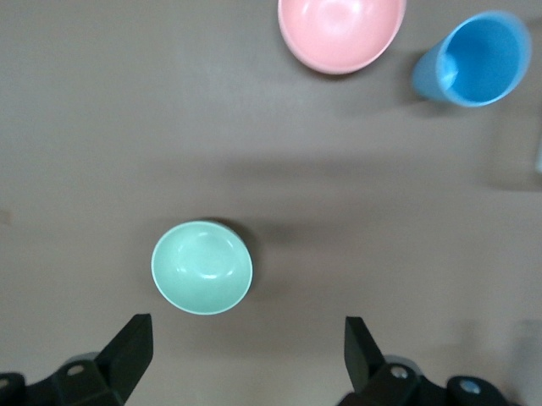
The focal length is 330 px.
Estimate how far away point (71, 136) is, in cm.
44.3
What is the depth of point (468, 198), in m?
0.45
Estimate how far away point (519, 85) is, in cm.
41.5
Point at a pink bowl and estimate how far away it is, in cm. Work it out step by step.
Location: (335, 35)
Edges: (284, 37), (393, 37)
Size in the image = 393 - 284 = 109 px
Actual size ~ 11.9 cm
Depth = focal length * actual size / size in the image = 330 * 11.9 / 109 = 36.0 cm
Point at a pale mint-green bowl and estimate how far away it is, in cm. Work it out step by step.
Location: (200, 262)
Edges: (152, 267), (251, 267)
Size in the image = 251 - 152 = 99 px
Actual size ~ 13.4 cm
Depth = focal length * actual size / size in the image = 330 * 13.4 / 99 = 44.7 cm
